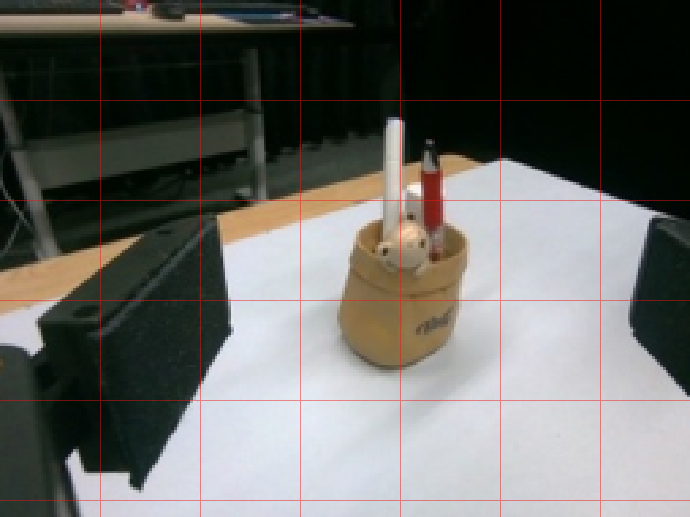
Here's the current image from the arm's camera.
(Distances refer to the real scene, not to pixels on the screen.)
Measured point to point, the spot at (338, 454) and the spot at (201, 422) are 3.2 inches apart.
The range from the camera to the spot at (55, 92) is 71.7 inches.
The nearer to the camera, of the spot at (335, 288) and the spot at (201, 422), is the spot at (201, 422).
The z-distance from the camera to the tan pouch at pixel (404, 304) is 11.9 inches.
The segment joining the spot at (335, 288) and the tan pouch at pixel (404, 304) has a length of 4.6 inches.
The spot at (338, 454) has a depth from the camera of 10.6 inches.
